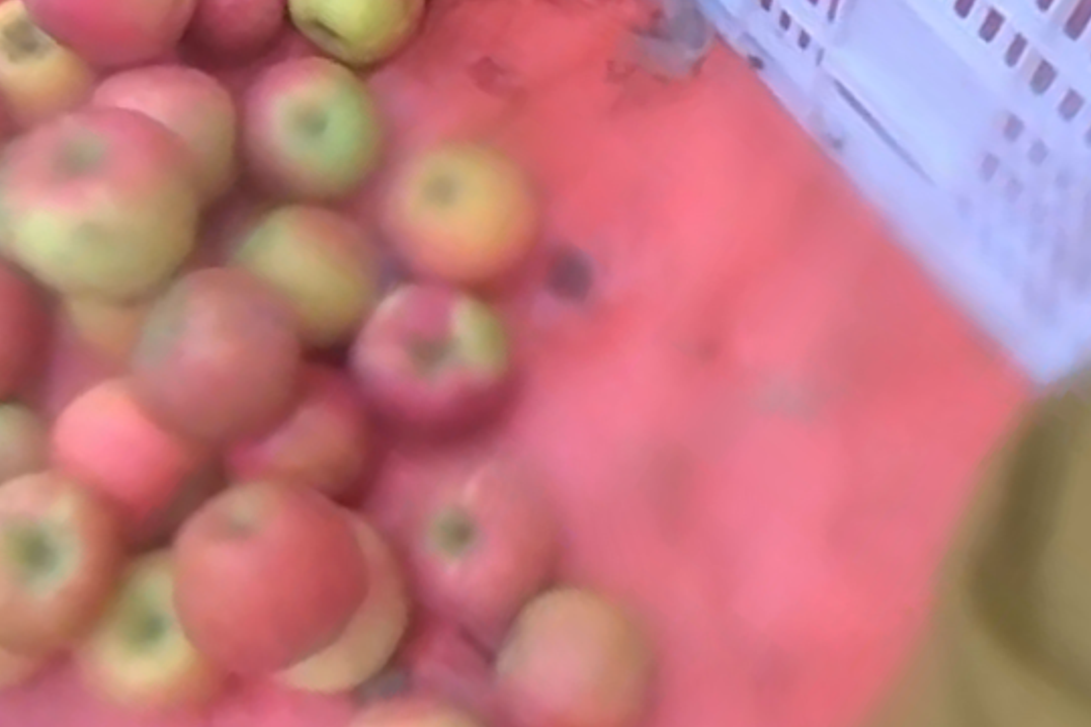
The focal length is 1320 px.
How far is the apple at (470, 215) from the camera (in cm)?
66.9
